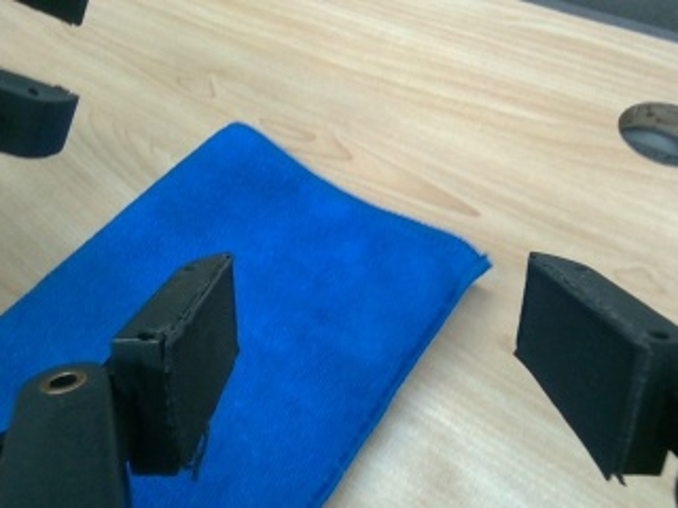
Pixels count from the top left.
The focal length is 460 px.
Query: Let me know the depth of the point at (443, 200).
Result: Approximately 22.6 cm.
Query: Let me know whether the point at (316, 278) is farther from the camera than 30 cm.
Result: No.
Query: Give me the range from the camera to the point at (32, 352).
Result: 18.9 cm or so.
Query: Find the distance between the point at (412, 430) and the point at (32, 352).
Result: It comes to 15.7 cm.
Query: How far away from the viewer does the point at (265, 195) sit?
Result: The point at (265, 195) sits about 22.7 cm away.
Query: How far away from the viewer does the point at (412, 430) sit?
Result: About 16.8 cm.
